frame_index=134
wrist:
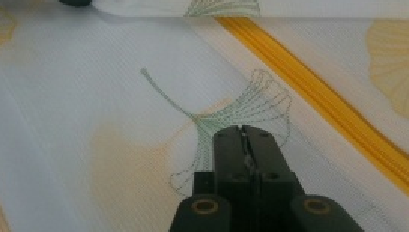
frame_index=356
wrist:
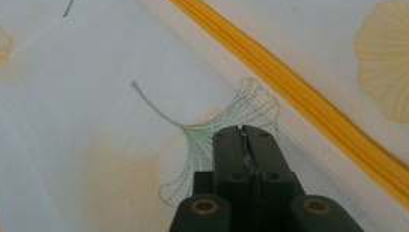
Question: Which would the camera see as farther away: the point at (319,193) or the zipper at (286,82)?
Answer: the zipper at (286,82)

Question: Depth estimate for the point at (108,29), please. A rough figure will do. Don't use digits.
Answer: sixteen centimetres

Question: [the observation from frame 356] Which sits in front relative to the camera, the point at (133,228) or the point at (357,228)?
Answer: the point at (357,228)

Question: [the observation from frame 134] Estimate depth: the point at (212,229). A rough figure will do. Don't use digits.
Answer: six centimetres

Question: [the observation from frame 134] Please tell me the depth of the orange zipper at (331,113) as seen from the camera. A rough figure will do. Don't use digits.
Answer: eleven centimetres

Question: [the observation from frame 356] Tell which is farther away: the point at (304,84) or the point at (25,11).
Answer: the point at (25,11)

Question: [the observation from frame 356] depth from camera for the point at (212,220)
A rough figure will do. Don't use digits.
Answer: six centimetres

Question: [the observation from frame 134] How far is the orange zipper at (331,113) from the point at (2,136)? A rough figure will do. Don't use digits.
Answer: thirteen centimetres

